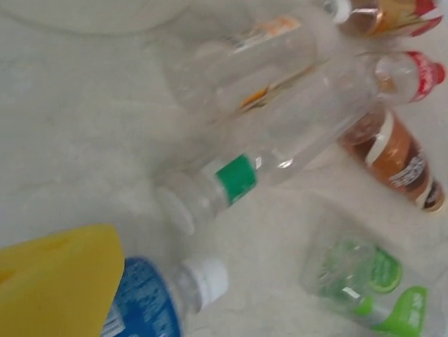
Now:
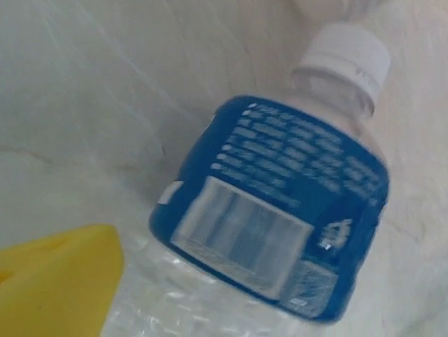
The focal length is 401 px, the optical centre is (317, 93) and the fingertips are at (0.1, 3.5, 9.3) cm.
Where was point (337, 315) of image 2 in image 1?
out of view
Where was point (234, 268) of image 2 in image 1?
out of view
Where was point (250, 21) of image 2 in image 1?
[138, 230]
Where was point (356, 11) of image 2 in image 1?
[199, 227]
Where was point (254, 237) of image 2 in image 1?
out of view
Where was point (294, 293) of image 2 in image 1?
out of view
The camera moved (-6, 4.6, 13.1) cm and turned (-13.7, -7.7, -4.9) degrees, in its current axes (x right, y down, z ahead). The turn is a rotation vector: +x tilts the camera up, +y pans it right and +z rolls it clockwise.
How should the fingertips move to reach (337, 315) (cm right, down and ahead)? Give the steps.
Same point in image 1: out of view, so can't triangulate
Depth ≈ 10.1 cm
Right of the camera = (x - centre x) * depth / focal length = (337 - 317) * 10.1 / 401 = 0.5 cm
Down from the camera = (y - centre y) * depth / focal length = (315 - 93) * 10.1 / 401 = 5.6 cm
From the fingertips = (right, down, depth) - fingertips = (0.5, 5.6, 10.1) - (0.1, 3.5, 9.3) = (0.4, 2.1, 0.8) cm
Between the fingers? no
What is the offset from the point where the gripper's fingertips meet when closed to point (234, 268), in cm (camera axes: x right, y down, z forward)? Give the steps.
Same point in image 1: out of view, so can't triangulate
Depth ≈ 9.1 cm
Right of the camera = (x - centre x) * depth / focal length = (234 - 317) * 9.1 / 401 = -1.9 cm
Down from the camera = (y - centre y) * depth / focal length = (268 - 93) * 9.1 / 401 = 4.0 cm
From the fingertips = (right, down, depth) - fingertips = (-1.9, 4.0, 9.1) - (0.1, 3.5, 9.3) = (-2.0, 0.5, -0.2) cm
Between the fingers? yes
